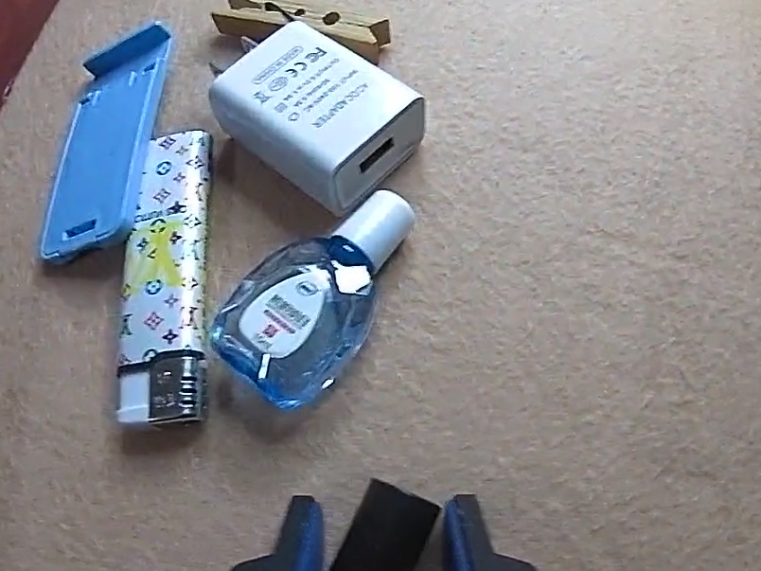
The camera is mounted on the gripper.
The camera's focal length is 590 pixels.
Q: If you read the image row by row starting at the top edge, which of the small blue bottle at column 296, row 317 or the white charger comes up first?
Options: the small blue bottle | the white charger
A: the white charger
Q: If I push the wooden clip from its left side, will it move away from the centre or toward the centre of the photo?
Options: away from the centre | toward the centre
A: toward the centre
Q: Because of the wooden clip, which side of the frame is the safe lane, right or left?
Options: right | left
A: right
